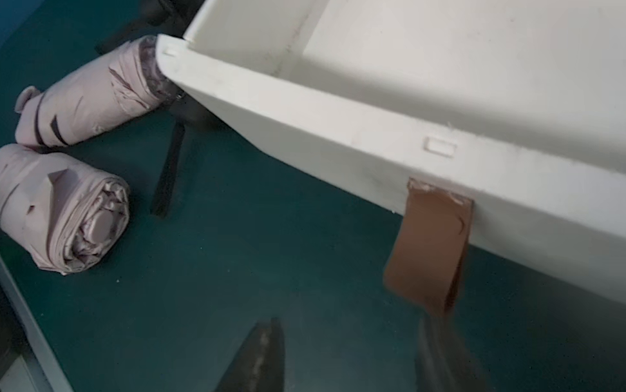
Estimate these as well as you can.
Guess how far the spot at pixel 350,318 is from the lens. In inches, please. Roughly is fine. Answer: 11 in
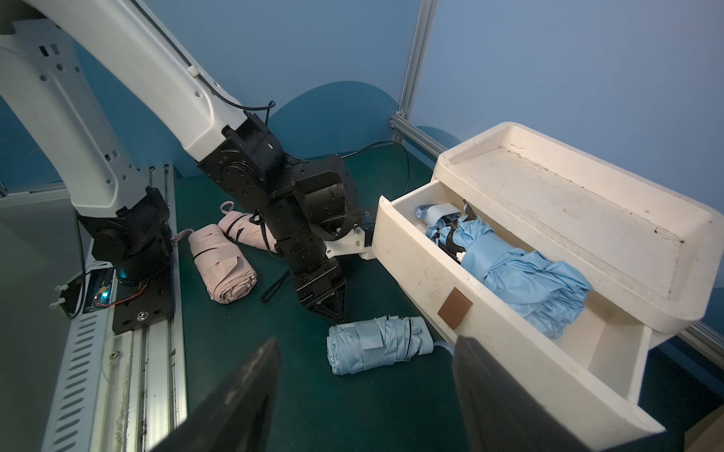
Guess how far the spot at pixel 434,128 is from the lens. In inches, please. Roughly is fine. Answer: 33 in
